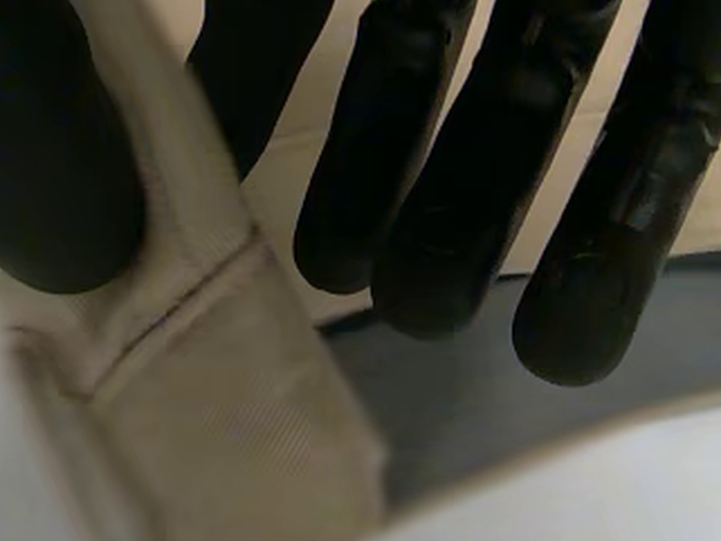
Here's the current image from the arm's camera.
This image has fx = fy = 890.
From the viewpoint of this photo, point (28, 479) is 17.2 centimetres away.
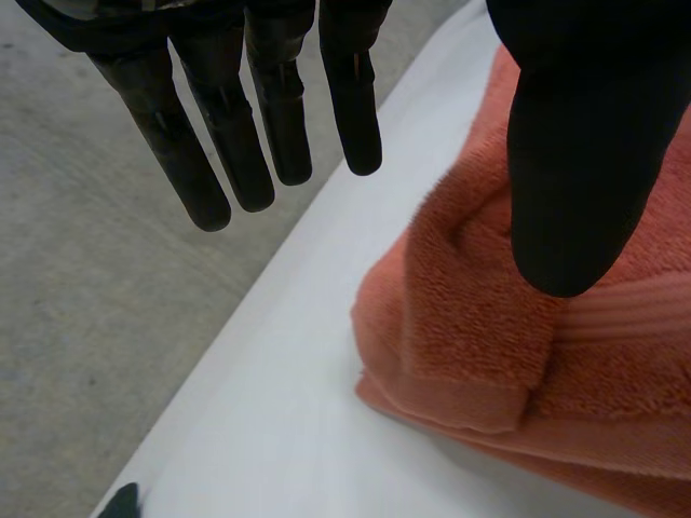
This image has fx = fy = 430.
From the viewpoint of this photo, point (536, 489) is 14.5 centimetres away.
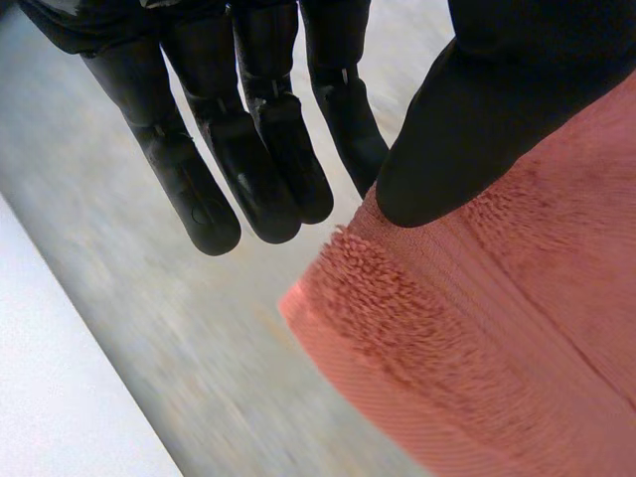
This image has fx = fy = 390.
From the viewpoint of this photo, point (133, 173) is 71.5 centimetres away.
